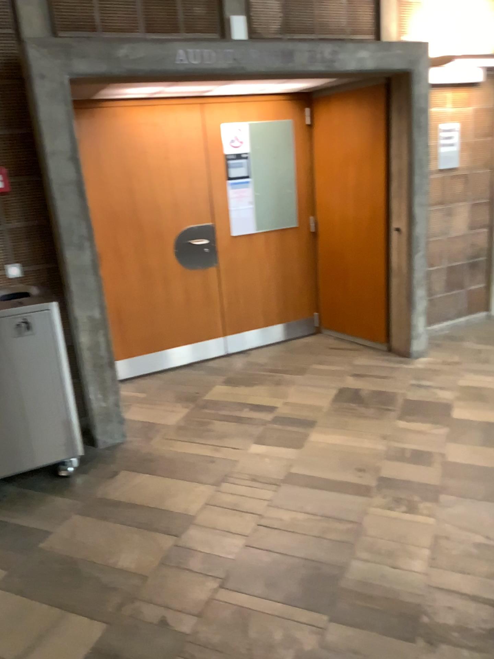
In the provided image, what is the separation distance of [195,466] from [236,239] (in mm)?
2150

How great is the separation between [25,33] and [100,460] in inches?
92.3

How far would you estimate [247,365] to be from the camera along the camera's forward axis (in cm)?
445

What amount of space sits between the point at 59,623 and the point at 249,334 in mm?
3067

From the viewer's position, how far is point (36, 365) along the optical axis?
2.77 metres

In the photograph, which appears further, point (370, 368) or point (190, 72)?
point (370, 368)

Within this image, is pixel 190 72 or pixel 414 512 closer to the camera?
pixel 414 512

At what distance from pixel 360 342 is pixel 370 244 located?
0.86 metres

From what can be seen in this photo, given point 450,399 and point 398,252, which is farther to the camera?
point 398,252

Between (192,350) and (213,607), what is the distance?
8.93ft

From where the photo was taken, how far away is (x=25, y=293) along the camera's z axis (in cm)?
324

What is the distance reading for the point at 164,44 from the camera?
3002 millimetres

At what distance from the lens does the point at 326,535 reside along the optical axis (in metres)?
2.36

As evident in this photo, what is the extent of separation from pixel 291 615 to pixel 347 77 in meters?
3.20

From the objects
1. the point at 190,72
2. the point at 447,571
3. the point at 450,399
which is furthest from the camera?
the point at 450,399

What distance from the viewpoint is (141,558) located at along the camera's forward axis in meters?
2.31

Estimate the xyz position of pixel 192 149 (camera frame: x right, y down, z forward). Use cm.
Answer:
(-41, -134, 420)

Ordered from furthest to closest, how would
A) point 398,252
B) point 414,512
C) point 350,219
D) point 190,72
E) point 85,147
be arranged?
point 350,219, point 398,252, point 85,147, point 190,72, point 414,512

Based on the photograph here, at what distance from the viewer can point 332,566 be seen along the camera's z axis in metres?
2.18

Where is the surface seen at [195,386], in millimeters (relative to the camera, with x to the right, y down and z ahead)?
(-382, 485, 4121)

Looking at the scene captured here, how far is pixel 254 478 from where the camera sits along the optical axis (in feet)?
9.31

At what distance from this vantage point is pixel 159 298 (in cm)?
438

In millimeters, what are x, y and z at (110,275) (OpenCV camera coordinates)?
(-1035, -358, 4152)
